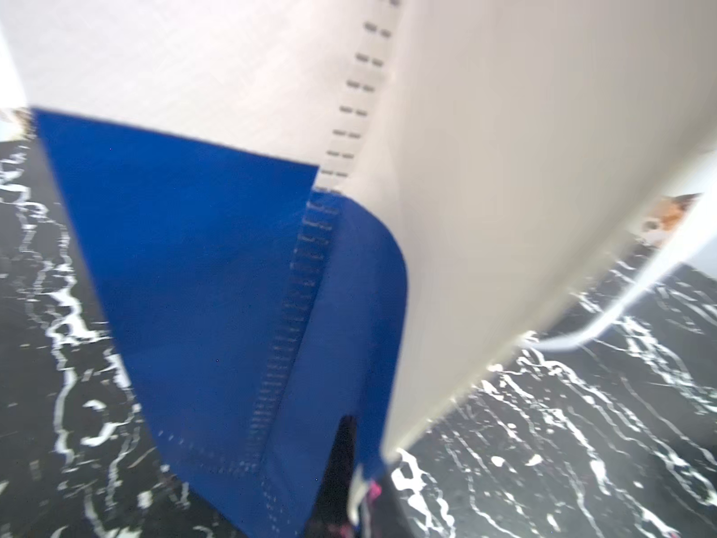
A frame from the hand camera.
How far from the surface at 26,271 is the surface at 606,449? approx. 49.0 cm
Of the surface at 26,271 and the surface at 36,470, which one is farther from the camera? the surface at 26,271
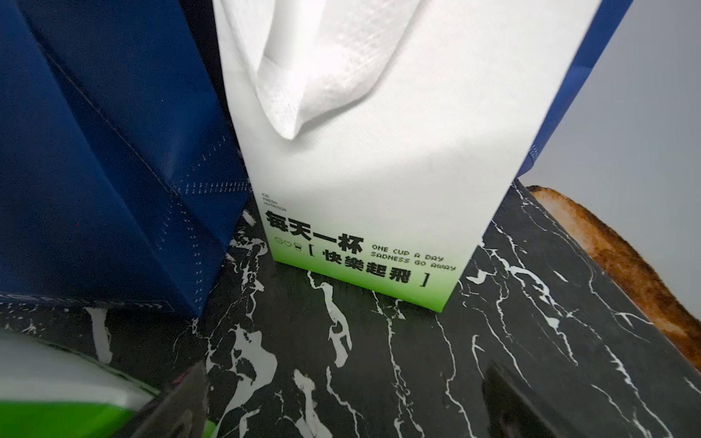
How far from the surface at 615,306 is the surface at 464,103? approx. 19.6 cm
Of the surface at 241,322 and the surface at 239,77, which one is farther from the camera? the surface at 241,322
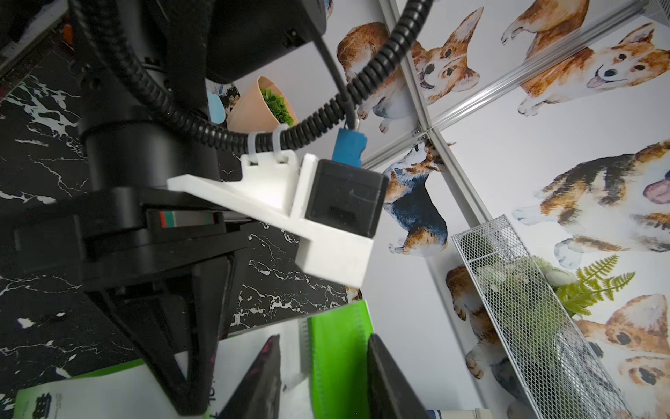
How far from the surface at 95,204 is the surface at 99,195? approx. 0.3 cm
Of the surface at 393,328 and the surface at 346,163, which one is farther from the camera? the surface at 393,328
